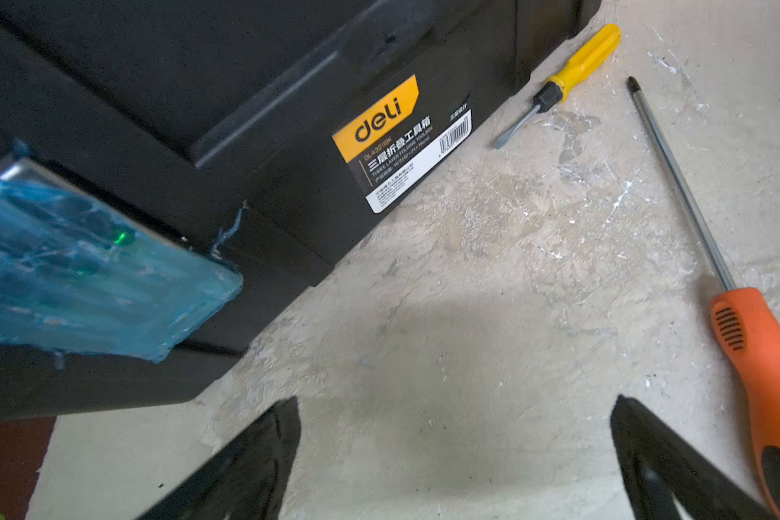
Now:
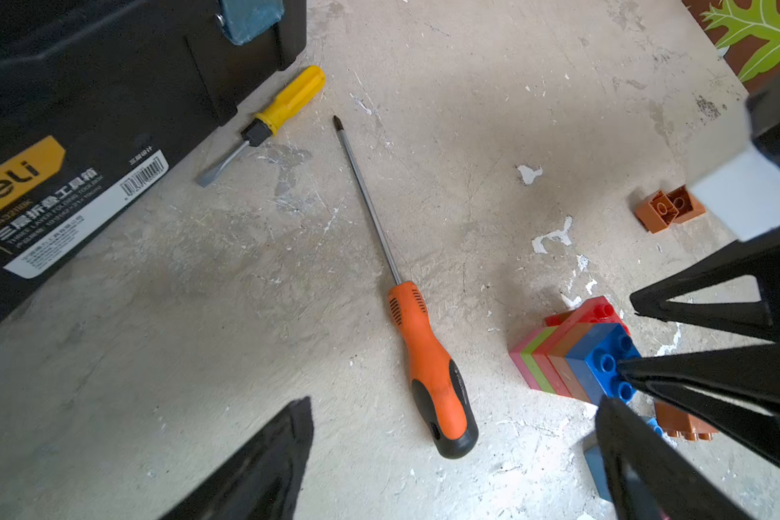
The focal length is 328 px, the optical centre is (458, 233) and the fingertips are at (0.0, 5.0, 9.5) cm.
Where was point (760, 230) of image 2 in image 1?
out of view
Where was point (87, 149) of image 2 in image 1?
[430, 96]
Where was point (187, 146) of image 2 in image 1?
[487, 112]
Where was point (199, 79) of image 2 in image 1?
[513, 33]
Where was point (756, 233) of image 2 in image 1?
out of view
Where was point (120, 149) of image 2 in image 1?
[447, 102]
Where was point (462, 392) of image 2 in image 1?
out of view
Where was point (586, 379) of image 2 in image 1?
out of view
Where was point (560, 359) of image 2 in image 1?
out of view
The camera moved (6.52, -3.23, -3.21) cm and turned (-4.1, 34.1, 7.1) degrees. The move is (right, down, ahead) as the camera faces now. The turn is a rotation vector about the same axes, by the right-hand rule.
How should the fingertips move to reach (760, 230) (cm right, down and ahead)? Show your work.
In image 1: out of view, so can't triangulate
Estimated depth ≈ 9.9 cm
Right of the camera = (x − centre x) × depth ÷ focal length = (760 − 458) × 9.9 ÷ 328 = 9.1 cm
Down from the camera = (y − centre y) × depth ÷ focal length = (230 − 233) × 9.9 ÷ 328 = -0.1 cm
Offset = (right, down, depth) − fingertips = (9.1, -0.1, 9.9) − (0.0, 5.0, 9.5) = (9.1, -5.1, 0.4) cm
Between the fingers? no
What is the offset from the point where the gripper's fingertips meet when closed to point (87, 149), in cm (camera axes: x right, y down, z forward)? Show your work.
In image 1: (430, 96)
Lens distortion: small
Corrected for the turn = (430, 96) rotated by (4.1, -34.1, -7.1) degrees = (158, 40)
Shift in y = 40 − 149 = -109 px
Pixels from centre = 40 − 233 = -193 px
Depth = (focal length × move down − pixels from centre × move ahead) ÷ shift = (328 × (-3.23) − (-193) × (-3.21)) ÷ (-109) = (-1059.44 − 619.53) ÷ (-109) = -1678.97 ÷ (-109) = 15.4 cm
Right of the camera ≈ -17.5 cm
Down from the camera ≈ -3.7 cm
Offset = (right, down, depth) − fingertips = (-17.5, -3.7, 15.4) − (0.0, 5.0, 9.5) = (-17.5, -8.7, 5.9) cm
Between the fingers? no
